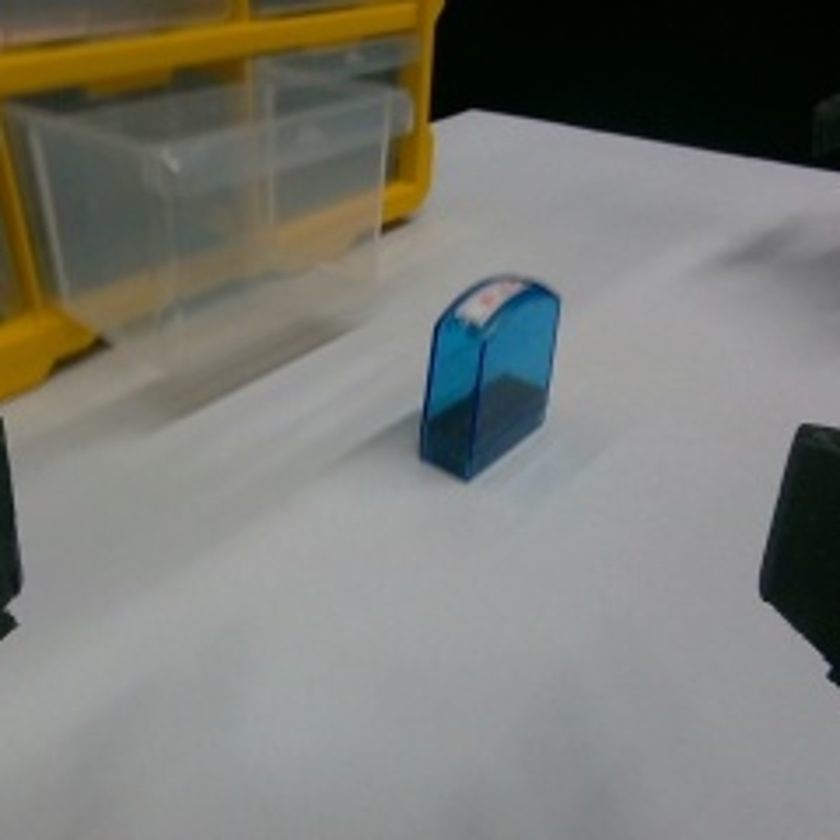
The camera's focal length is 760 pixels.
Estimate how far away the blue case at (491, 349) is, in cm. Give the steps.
Physical span ~ 6.8 cm
Edge pixels: (476, 475), (501, 273)
Span in the image = sqrt((501 - 476)**2 + (475 - 273)**2) = 204 px
Distance from the camera = focal length * physical span / span in the image = 760 * 6.8 / 204 = 25.3 cm
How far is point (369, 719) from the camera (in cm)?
18.4
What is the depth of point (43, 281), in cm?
29.9
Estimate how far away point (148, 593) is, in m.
0.218
